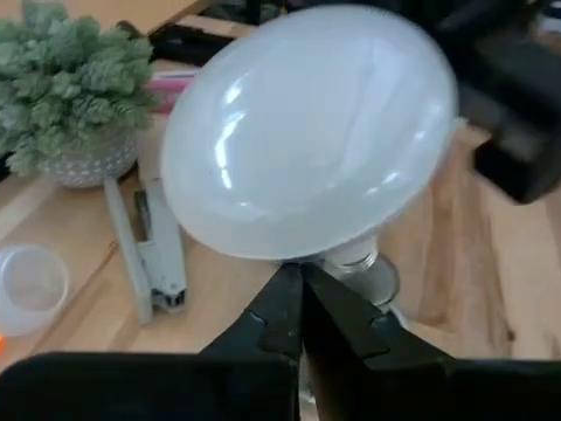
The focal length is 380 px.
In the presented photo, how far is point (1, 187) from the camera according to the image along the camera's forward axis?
0.32 meters

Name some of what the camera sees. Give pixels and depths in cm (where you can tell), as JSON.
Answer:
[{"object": "grey stapler", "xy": [151, 253], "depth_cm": 25.7}, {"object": "clear round cup", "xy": [18, 287]}]

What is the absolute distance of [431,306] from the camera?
0.932ft

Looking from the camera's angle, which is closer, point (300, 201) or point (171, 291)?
point (300, 201)

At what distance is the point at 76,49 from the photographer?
0.829 feet

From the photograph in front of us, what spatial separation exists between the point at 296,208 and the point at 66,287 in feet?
0.67

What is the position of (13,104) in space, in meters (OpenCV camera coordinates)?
(-0.183, -0.073, 0.245)

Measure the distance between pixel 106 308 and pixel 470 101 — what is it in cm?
24.5

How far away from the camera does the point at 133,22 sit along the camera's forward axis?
63.9 centimetres

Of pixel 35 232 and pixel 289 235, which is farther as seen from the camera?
pixel 35 232

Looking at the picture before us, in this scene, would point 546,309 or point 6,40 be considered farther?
point 546,309

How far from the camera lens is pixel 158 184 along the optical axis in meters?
0.31

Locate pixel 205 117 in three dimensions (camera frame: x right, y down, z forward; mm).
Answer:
(-28, -35, 140)

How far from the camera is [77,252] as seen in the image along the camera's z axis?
28.4 centimetres

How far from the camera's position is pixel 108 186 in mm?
296

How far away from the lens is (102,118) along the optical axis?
0.26 metres

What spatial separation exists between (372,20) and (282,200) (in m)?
0.08

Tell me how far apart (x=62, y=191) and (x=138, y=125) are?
0.11 m
